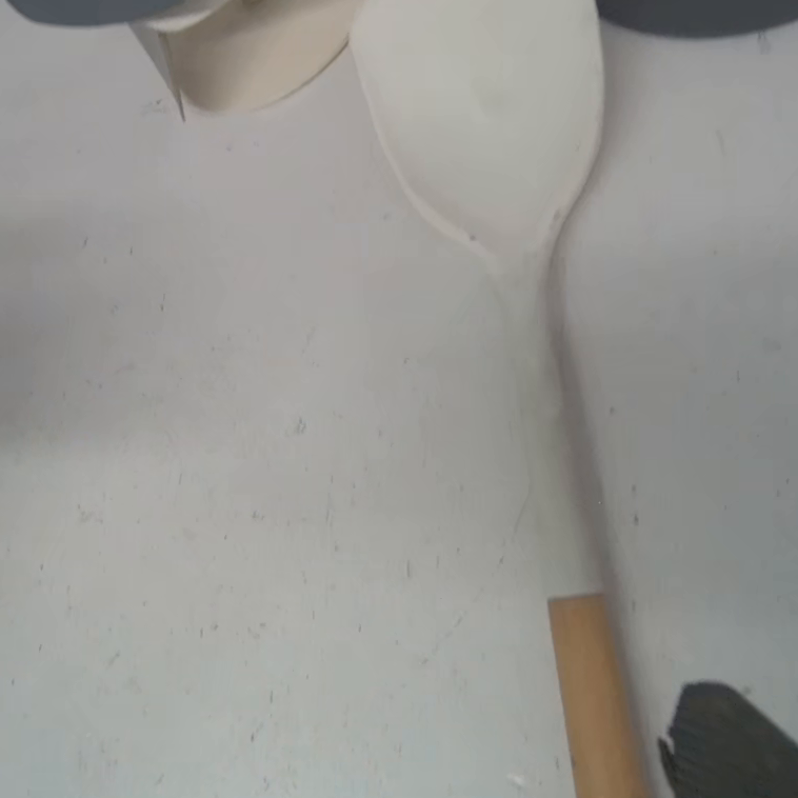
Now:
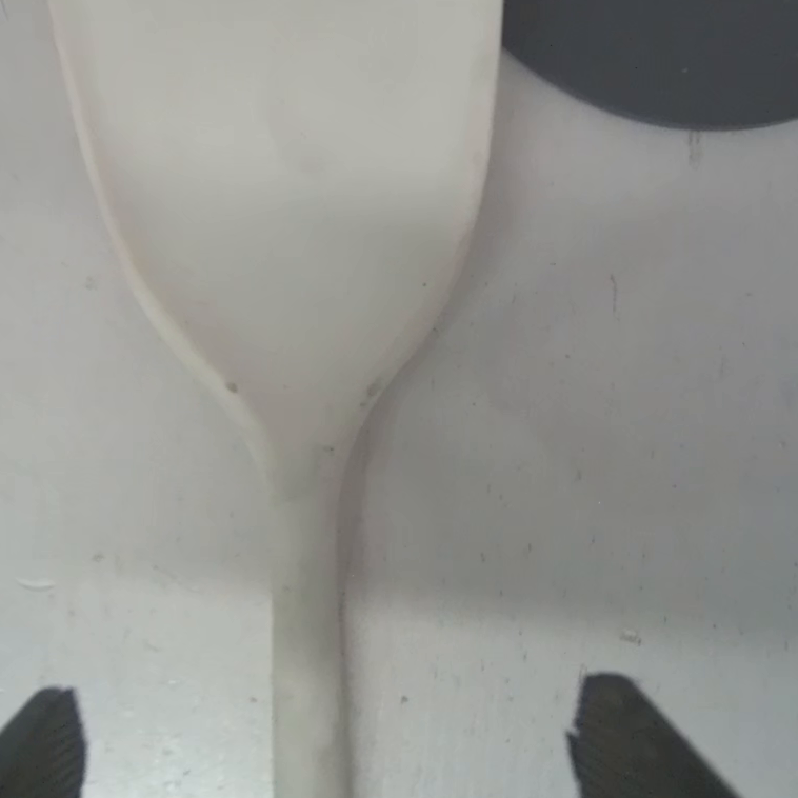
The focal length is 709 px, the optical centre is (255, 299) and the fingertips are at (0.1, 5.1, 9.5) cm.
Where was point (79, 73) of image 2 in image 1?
[367, 102]
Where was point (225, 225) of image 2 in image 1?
[450, 154]
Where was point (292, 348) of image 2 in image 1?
[504, 210]
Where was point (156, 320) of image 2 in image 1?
[418, 212]
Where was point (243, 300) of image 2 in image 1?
[466, 190]
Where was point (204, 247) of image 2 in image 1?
[446, 168]
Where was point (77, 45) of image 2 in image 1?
[366, 89]
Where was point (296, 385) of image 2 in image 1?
[510, 229]
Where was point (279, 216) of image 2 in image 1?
[481, 141]
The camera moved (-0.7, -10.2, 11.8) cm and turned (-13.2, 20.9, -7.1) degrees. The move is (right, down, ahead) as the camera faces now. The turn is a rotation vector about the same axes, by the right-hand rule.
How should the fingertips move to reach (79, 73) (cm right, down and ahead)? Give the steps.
Same point in image 1: (367, 102)
Lens distortion: small
Corrected for the turn = (367, 102) rotated by (13.2, -20.9, 7.1) degrees = (140, -91)
Parallax in y = -91 - 73 = -164 px
Pixels from centre = -91 - 299 = -390 px
Depth = (focal length * move down - pixels from centre * move ahead) / parallax = (709 * (-10.2) - (-390) * 11.8) / (-164) = (-7231.8 - (-4602)) / (-164) = -2629.8 / (-164) = 16.0 cm
Right of the camera: about -4.0 cm
Down from the camera: about -4.8 cm
From the fingertips = (right, down, depth) - fingertips = (-4.0, -4.8, 16.0) - (0.1, 5.1, 9.5) = (-4.1, -9.9, 6.5) cm
If I closed now, would that point be between the fingertips? no
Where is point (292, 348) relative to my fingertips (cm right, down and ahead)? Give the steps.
Same point in image 1: (504, 210)
Lens distortion: small
Corrected for the turn = (504, 210) rotated by (13.2, -20.9, 7.1) degrees = (260, 62)
Parallax in y = 62 - 348 = -286 px
Pixels from centre = 62 - 299 = -237 px
Depth = (focal length * move down - pixels from centre * move ahead) / parallax = (709 * (-10.2) - (-237) * 11.8) / (-286) = (-7231.8 - (-2796.6)) / (-286) = -4435.2 / (-286) = 15.5 cm
Right of the camera = (x - centre x) * depth / focal length = (292 - 255) * 15.5 / 709 = 0.8 cm
Down from the camera = (y - centre y) * depth / focal length = (348 - 299) * 15.5 / 709 = 1.1 cm
From the fingertips = (right, down, depth) - fingertips = (0.8, 1.1, 15.5) - (0.1, 5.1, 9.5) = (0.7, -4.0, 6.0) cm
If I closed now, would that point be between the fingertips? no
